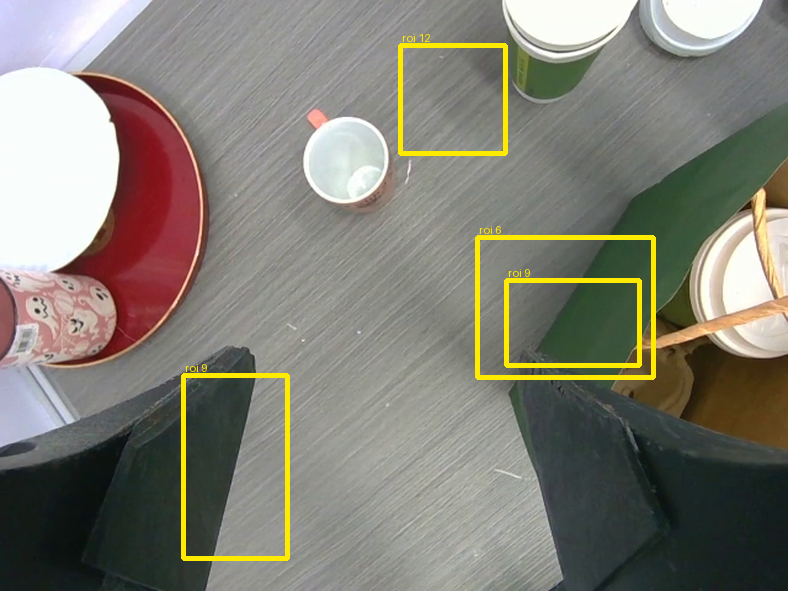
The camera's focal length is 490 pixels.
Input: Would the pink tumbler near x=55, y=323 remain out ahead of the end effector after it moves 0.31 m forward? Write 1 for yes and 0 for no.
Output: 0
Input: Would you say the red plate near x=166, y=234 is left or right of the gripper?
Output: left
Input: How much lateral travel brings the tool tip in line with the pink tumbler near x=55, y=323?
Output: left by 0.291 m
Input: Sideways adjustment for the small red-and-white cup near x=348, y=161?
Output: left by 0.036 m
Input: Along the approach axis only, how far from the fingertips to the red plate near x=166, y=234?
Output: about 0.286 m
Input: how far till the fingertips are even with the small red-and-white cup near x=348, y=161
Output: about 0.293 m
